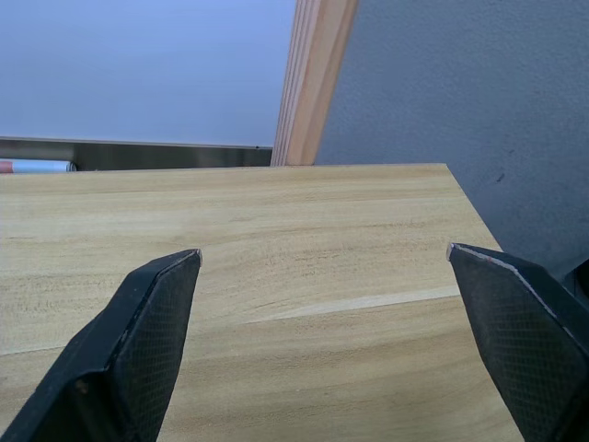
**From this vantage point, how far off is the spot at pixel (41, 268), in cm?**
17.3 cm or so.

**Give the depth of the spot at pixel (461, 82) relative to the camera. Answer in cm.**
Approximately 42.6 cm.

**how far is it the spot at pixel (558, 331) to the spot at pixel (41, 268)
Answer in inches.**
Best guess: 7.9 in.

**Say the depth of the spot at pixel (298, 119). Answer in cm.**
Somewhere near 27.0 cm.

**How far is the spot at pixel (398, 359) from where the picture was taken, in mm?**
It's roughly 163 mm from the lens.

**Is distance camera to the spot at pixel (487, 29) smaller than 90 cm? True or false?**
true

